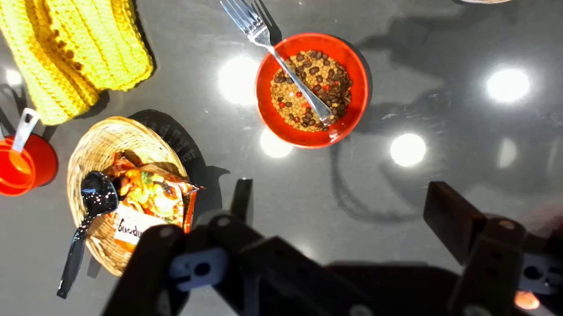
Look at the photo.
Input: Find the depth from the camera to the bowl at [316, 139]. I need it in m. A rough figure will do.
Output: 0.43 m
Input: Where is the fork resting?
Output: On the red bowl
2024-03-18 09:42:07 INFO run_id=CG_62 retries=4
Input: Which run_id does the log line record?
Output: The log line records run_id CG_62.
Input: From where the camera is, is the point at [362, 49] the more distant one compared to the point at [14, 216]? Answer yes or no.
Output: no
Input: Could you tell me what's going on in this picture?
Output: A dark gripper hovers over a shiny grey surface holding a red bowl of small brown bits with a fork, a wicker basket with a packet and a black spoon, a red cup and a yellow knitted cloth.
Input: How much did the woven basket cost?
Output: I can't tell its price from a photo.
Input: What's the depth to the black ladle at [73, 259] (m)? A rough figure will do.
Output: 0.46 m
